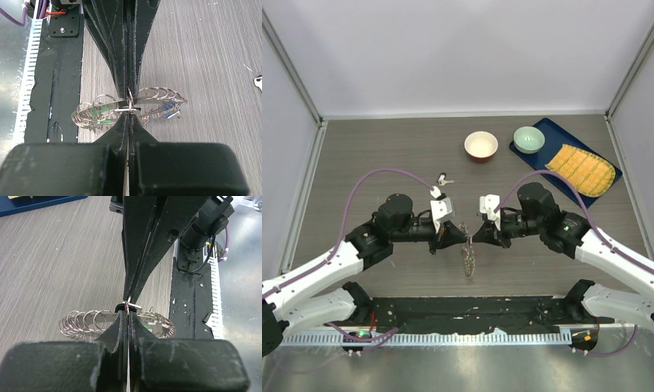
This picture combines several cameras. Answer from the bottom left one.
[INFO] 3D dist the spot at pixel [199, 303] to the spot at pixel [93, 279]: 0.252 meters
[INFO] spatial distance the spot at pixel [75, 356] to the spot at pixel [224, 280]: 0.464 meters
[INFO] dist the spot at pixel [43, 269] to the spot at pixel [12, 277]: 0.064 meters
